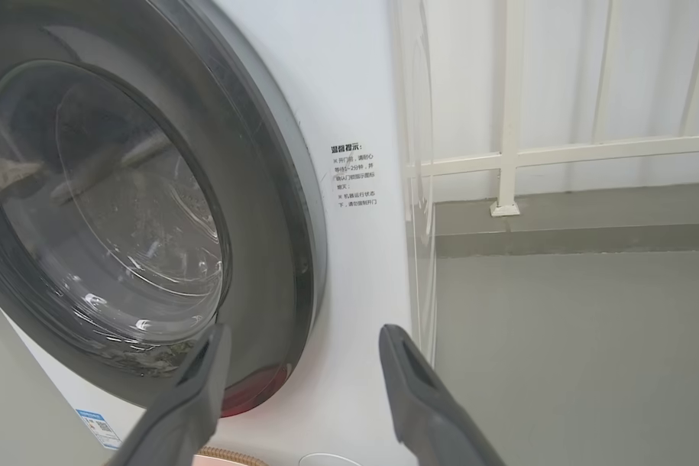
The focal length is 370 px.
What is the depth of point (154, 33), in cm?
21.7
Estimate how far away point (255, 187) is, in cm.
24.4
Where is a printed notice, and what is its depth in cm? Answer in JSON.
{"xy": [356, 195], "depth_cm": 26.7}
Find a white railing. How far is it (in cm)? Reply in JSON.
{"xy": [505, 161], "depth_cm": 91.5}
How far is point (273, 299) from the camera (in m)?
0.288
